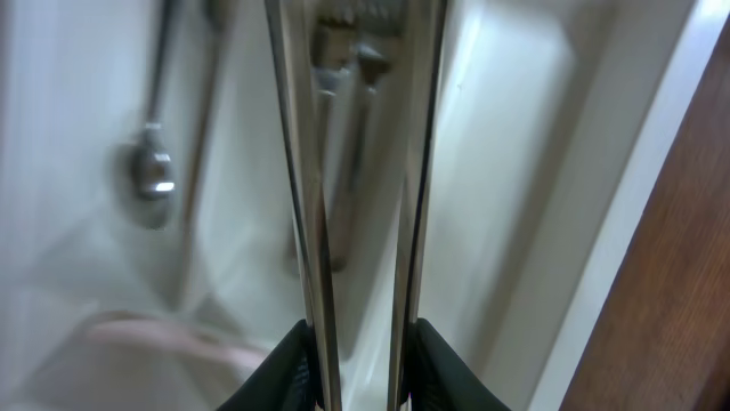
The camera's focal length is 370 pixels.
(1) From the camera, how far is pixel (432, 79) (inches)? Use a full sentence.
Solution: Measured from the camera, pixel (432, 79) is 8.5 in away.
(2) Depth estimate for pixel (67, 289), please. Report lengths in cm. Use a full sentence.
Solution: The range from the camera to pixel (67, 289) is 23.2 cm.
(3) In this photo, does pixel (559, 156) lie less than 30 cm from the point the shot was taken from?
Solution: Yes.
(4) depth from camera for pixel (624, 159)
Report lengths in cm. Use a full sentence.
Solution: The z-distance from the camera to pixel (624, 159) is 17.6 cm.
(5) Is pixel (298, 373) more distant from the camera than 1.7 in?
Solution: Yes.
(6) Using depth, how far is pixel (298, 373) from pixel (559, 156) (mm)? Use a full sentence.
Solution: Measured in 3D, the distance from pixel (298, 373) to pixel (559, 156) is 204 mm.
